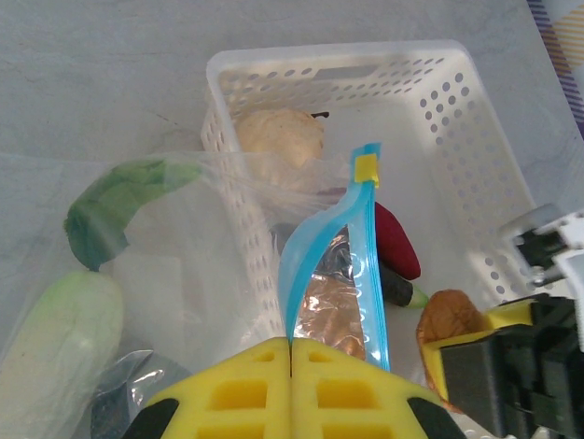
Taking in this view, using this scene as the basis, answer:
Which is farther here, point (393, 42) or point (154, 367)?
point (393, 42)

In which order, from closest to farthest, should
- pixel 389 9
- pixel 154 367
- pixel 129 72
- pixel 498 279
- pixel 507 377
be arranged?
pixel 507 377 → pixel 154 367 → pixel 129 72 → pixel 498 279 → pixel 389 9

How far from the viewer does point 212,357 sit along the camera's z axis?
262mm

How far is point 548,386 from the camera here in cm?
18.6

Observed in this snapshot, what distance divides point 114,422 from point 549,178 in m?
0.55

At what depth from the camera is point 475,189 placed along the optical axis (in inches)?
14.49

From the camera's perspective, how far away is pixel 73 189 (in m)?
0.25

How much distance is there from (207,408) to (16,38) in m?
0.32

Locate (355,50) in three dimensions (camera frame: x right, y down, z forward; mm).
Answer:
(49, -129, 280)

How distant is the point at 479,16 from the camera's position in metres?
0.51

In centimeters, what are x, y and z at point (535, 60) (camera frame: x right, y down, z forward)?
(36.0, -23.6, 54.1)

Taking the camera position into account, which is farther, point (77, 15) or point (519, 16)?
point (519, 16)

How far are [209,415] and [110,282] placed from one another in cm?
18.6

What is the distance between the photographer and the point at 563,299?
0.773ft

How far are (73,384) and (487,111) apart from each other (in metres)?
0.39

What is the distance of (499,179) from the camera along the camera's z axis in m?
0.34

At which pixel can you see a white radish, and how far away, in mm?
[56, 332], 192 mm

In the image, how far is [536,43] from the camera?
55.6 cm
